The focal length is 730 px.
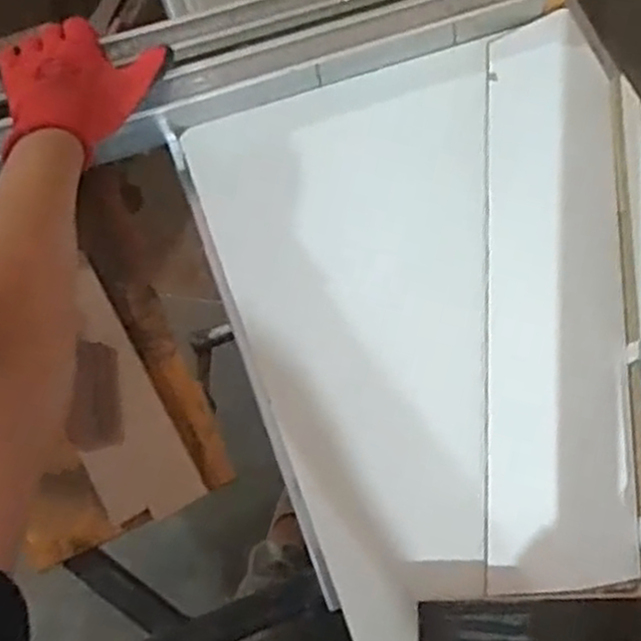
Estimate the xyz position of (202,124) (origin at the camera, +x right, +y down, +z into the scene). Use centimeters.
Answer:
(-10.9, -18.6, 68.5)

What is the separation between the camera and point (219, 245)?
0.67m

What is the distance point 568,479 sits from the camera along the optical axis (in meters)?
0.60

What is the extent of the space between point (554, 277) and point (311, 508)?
29.4 cm

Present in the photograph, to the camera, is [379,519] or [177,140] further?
[177,140]

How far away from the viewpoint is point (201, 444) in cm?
69.3

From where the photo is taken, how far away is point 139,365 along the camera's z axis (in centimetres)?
68.7

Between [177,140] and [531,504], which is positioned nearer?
[531,504]

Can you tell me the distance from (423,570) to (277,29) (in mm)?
494

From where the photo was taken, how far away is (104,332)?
675 mm

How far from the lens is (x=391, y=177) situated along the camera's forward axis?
2.267ft

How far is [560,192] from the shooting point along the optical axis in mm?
678

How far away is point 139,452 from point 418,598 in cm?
27.0

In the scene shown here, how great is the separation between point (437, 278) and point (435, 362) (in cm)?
7.7

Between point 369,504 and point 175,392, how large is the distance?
20.7 cm

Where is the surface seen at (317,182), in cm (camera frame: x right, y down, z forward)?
(-0.1, -13.3, 69.1)

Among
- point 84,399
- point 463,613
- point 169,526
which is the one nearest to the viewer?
point 463,613

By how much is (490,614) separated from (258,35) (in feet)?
1.75

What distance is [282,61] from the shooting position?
684mm

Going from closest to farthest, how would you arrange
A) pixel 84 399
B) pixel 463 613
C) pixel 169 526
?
1. pixel 463 613
2. pixel 84 399
3. pixel 169 526

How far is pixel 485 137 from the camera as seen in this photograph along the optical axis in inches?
27.01

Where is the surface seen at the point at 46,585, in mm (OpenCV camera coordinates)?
(-505, 490, 1453)

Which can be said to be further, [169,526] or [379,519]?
[169,526]
